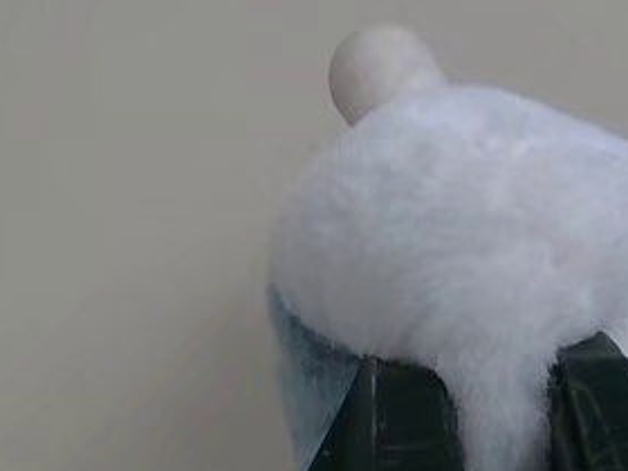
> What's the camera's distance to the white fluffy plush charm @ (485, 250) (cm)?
8.3 cm
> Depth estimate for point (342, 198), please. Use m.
0.093 m
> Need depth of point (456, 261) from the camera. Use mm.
83 mm
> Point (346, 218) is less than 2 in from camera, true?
No
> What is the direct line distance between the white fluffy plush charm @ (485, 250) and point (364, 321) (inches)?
0.5 in
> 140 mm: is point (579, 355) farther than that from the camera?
No
